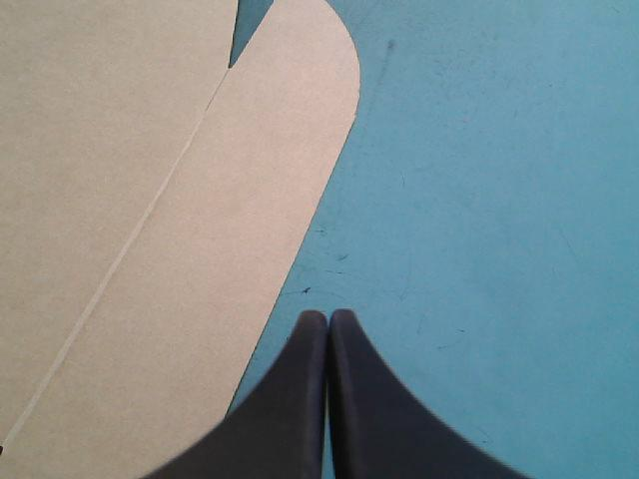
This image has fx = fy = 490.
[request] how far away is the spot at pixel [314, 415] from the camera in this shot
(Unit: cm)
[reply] 7.6
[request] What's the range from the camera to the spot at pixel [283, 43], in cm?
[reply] 38.6
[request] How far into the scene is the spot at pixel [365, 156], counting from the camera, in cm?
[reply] 35.9
